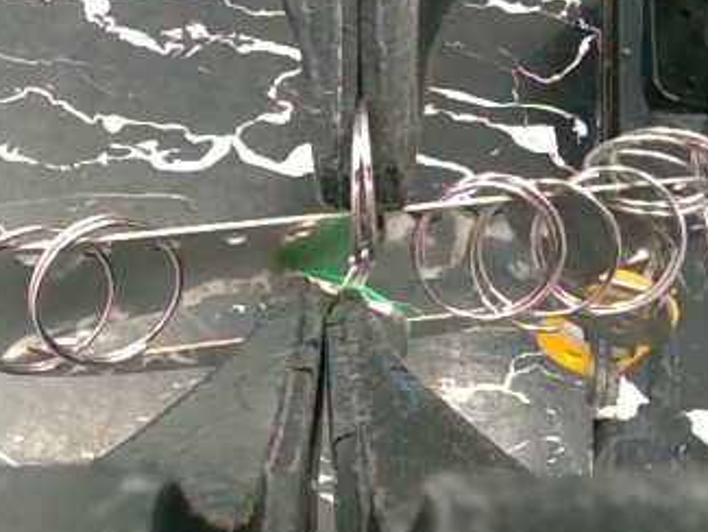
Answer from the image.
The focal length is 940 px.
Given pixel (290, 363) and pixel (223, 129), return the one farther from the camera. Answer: Pixel (223, 129).
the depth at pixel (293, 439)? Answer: 87mm.
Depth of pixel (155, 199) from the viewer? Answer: 316mm.
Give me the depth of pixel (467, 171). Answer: 343mm.
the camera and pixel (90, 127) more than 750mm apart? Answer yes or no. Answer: No.
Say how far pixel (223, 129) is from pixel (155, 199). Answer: 38mm.
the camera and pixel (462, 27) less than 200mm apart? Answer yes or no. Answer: No.
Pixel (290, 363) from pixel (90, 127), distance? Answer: 242mm.
